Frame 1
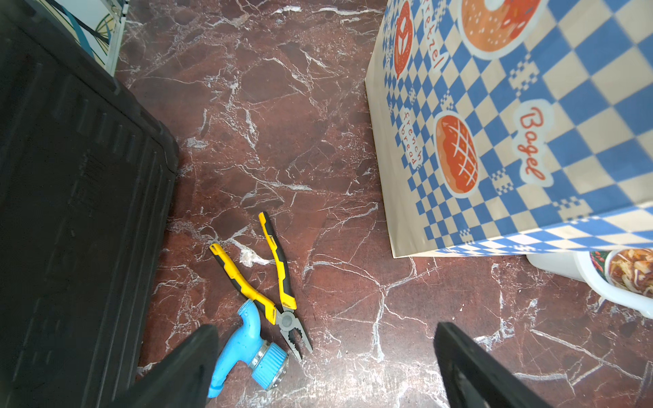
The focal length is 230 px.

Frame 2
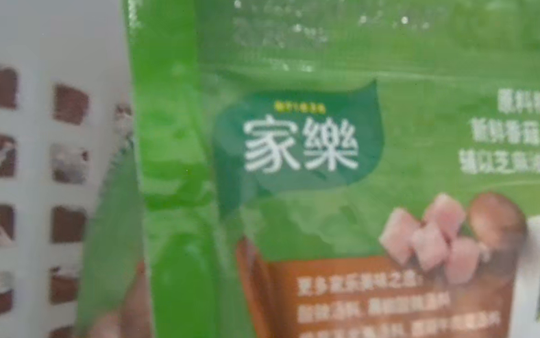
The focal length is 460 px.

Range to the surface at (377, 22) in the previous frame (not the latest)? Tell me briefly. I'd say 42.0 centimeters.
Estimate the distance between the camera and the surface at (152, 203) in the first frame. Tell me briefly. That's 26.8 centimeters.
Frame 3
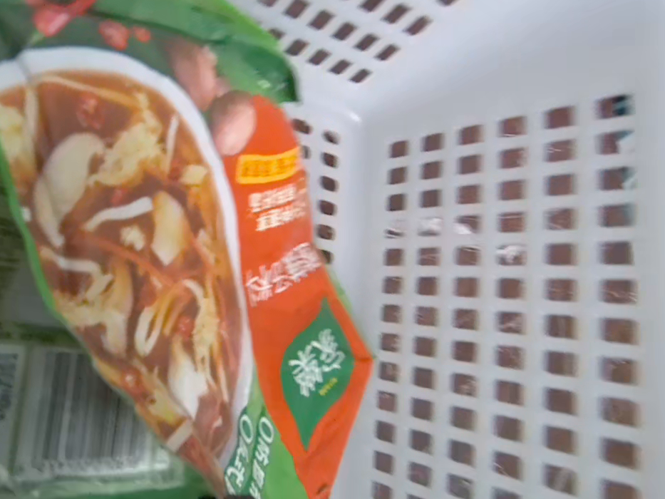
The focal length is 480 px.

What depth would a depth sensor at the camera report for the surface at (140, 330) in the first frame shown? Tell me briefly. Close to 25.6 centimeters.
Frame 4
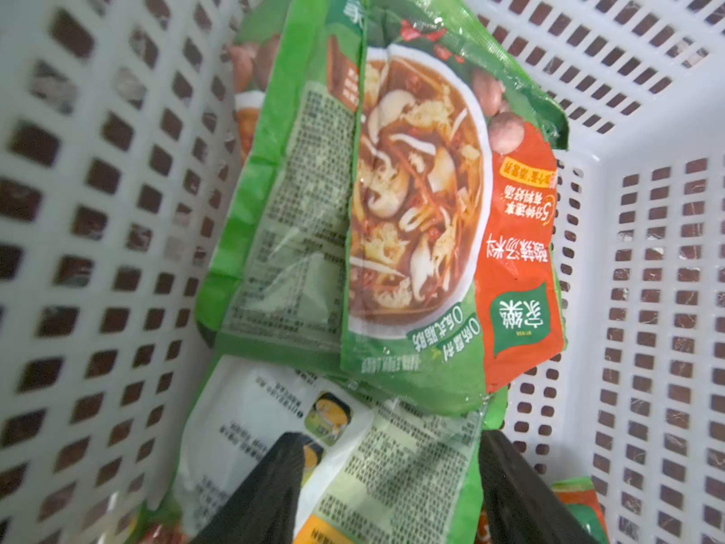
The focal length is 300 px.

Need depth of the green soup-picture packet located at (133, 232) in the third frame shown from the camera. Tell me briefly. About 9.6 centimeters from the camera.
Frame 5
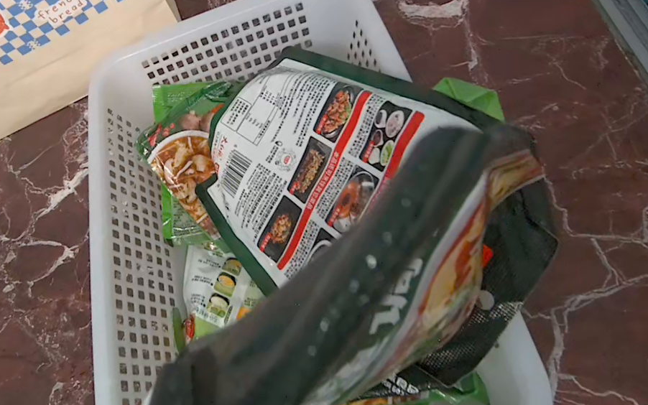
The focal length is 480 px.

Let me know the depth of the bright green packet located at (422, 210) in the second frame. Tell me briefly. Its depth is about 7.3 centimeters.
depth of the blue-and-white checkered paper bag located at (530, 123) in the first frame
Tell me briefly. The depth is 10.2 centimeters.
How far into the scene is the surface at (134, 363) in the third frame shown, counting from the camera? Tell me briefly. I'd say 9.4 centimeters.
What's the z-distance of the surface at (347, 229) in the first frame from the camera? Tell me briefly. Estimated at 32.1 centimeters.
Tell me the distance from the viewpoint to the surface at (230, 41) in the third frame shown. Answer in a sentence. The camera is 13.4 centimeters from the surface at (230, 41) in the third frame shown.
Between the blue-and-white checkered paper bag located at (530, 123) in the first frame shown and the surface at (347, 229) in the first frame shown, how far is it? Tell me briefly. Roughly 23.7 centimeters.
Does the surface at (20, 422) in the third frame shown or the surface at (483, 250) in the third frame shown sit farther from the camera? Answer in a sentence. The surface at (483, 250) in the third frame shown lies farther out.
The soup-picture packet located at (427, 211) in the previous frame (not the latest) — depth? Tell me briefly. Somewhere near 12.1 centimeters.
